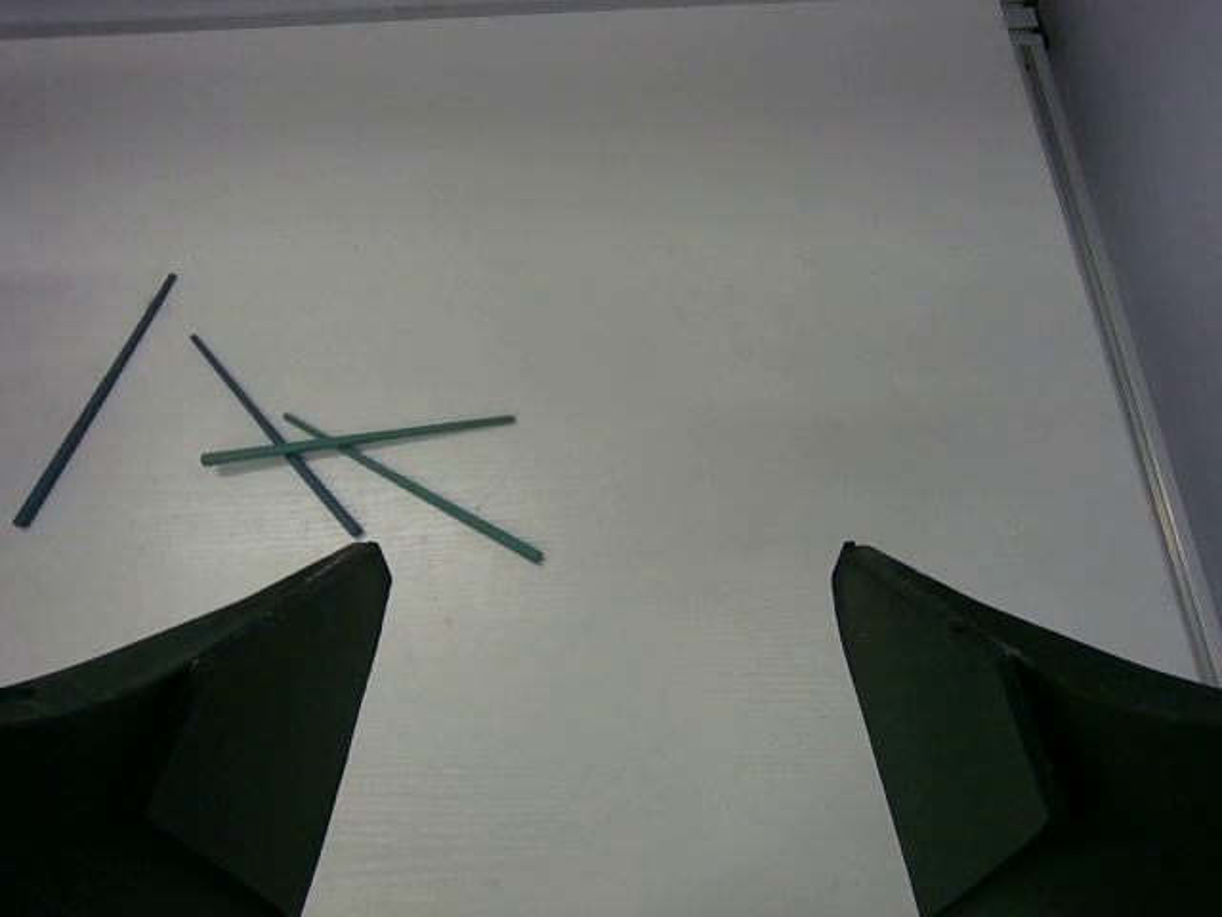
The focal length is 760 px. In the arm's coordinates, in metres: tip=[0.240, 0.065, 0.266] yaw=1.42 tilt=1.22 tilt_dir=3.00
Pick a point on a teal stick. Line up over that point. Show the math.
Teal stick: at (405, 482)
Spot straight below the gripper: (626, 678)
Offset right in the image ~ -0.128 m
Offset up in the image ~ 0.112 m
Image right, in the arm's axes = (cos(yaw), sin(yaw)) = (cos(1.42), sin(1.42)) = (0.150, 0.989)
Image up, in the arm's axes = (-sin(yaw), cos(yaw)) = (-0.989, 0.150)
Move = offset right * image right + offset up * image up = -0.128 * (0.150, 0.989) + 0.112 * (-0.989, 0.150) = (-0.130, -0.110) m
New position = tip + move = (0.240, 0.065) + (-0.130, -0.110) = (0.110, -0.045) m
Distance to move = sqrt((-0.130)**2 + (-0.110)**2) = 0.170 m
Already lined up (within 0.02 m)? 0.170 >= 0.02, so no
